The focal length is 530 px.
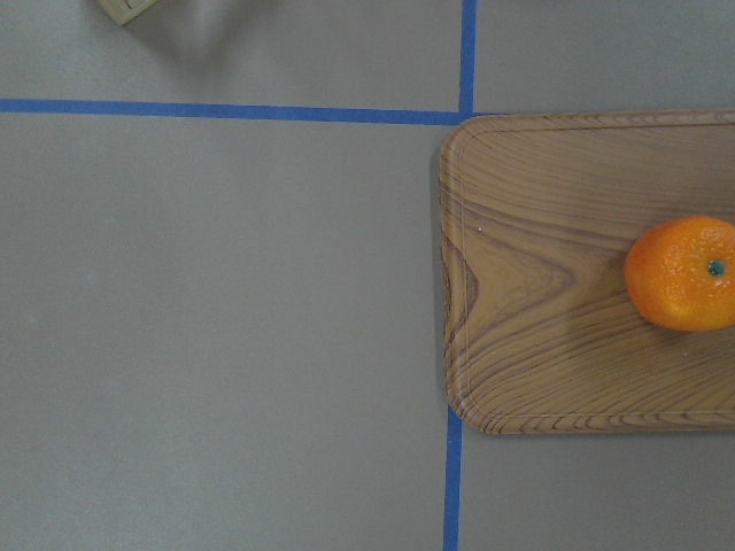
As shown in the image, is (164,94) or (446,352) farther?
(164,94)

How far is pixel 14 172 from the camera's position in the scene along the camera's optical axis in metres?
0.388

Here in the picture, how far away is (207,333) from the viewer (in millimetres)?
375

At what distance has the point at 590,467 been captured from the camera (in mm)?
358

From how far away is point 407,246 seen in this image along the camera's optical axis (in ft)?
1.228

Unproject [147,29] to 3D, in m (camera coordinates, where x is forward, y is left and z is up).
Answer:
(0.393, 0.163, 0.184)

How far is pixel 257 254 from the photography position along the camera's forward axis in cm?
37.8

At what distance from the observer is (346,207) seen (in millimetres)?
378

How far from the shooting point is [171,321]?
1.236 feet

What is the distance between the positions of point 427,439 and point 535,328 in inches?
4.10

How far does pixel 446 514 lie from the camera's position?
0.360m

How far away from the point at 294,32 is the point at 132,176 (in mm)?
157

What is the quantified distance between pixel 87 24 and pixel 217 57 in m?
0.102

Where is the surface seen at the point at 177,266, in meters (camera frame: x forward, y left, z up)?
(0.379, 0.135, 0.008)

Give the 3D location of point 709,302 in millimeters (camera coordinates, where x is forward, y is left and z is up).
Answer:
(304, -194, -14)

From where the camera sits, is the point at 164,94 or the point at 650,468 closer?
the point at 650,468

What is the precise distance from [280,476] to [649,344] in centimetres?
26.3

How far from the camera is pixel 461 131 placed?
367 millimetres

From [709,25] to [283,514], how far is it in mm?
456

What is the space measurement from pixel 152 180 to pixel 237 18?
5.29 inches

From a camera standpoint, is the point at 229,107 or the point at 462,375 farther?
the point at 229,107
